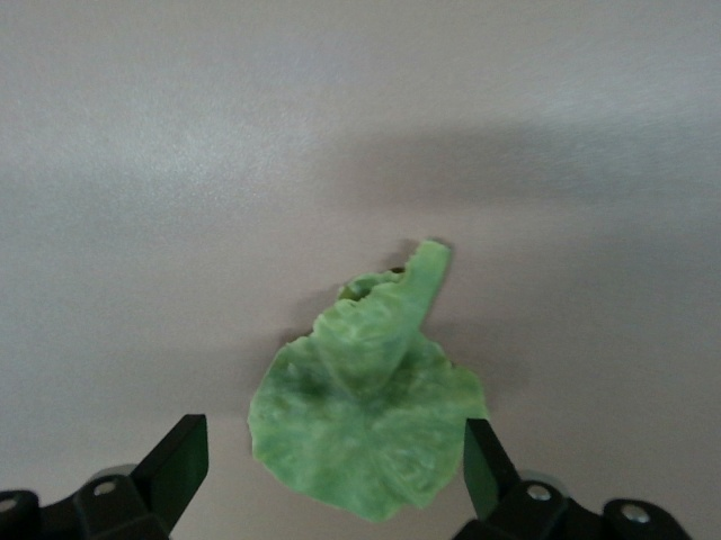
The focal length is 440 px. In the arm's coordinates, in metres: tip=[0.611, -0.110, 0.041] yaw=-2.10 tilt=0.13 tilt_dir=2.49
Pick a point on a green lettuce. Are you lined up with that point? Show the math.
Green lettuce: pixel (366, 422)
Where the gripper would land: (342, 394)
Offset right in the picture ≈ 0.012 m
Offset up in the picture ≈ -0.016 m
Picture right, in the arm's axes = (cos(yaw), sin(yaw)) = (cos(-2.10), sin(-2.10)) = (-0.505, -0.863)
Picture up, in the arm's axes = (-sin(yaw), cos(yaw)) = (0.863, -0.505)
Move = offset right · picture right + offset up · picture up = 0.012 · (-0.505, -0.863) + (-0.016) · (0.863, -0.505) = (-0.020, -0.002) m
Goal = tip + move = (0.611, -0.110) + (-0.020, -0.002) = (0.591, -0.112) m
Distance to move = √((-0.020)² + (-0.002)²) = 0.02010 m
Lined up (within 0.02 m)? 0.02010 ≥ 0.02, so no
